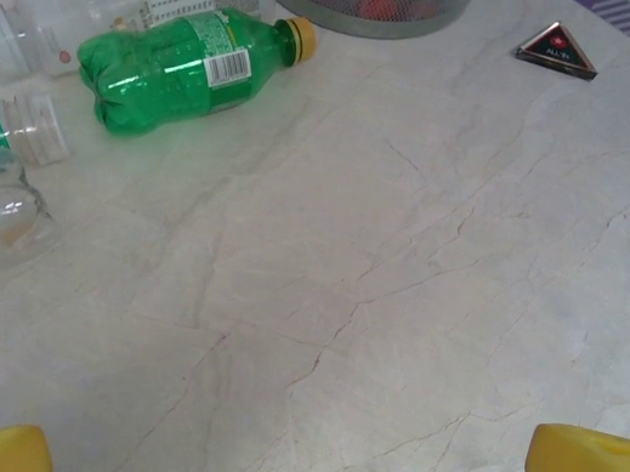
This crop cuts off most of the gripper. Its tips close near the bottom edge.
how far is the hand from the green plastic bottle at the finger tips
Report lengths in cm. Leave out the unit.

26.5

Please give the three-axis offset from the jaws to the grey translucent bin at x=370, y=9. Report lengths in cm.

7.0 right / 9.6 up / 36.7 forward

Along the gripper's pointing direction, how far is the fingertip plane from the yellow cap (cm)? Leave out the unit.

31.0

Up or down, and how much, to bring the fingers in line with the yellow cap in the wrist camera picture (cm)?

7.9 up

